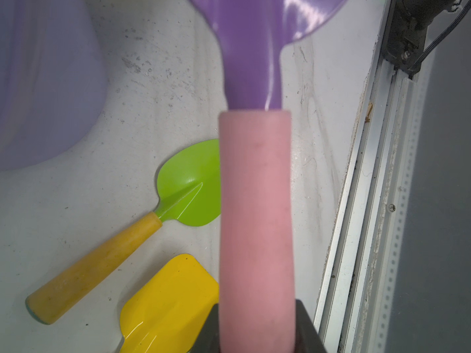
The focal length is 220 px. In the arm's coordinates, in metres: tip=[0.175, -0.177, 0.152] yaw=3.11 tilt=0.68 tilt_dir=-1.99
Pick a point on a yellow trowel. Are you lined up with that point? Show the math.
Yellow trowel: at (164, 314)
Going straight down, the gripper lands at: (244, 309)
Offset right in the image: about -0.037 m
Offset up in the image: about -0.045 m
Image right, in the arm's axes = (cos(yaw), sin(yaw)) = (cos(3.11), sin(3.11)) = (-1.000, 0.032)
Image up, in the arm's axes = (-sin(yaw), cos(yaw)) = (-0.032, -1.000)
Move = offset right * image right + offset up * image up = -0.037 * (-1.000, 0.032) + (-0.045) * (-0.032, -1.000) = (0.038, 0.044) m
Target = tip + move = (0.175, -0.177) + (0.038, 0.044) = (0.213, -0.133) m
Length of the move = sqrt(0.038^2 + 0.044^2) = 0.058 m
Lined up (within 0.02 m)? 0.058 >= 0.02, so no
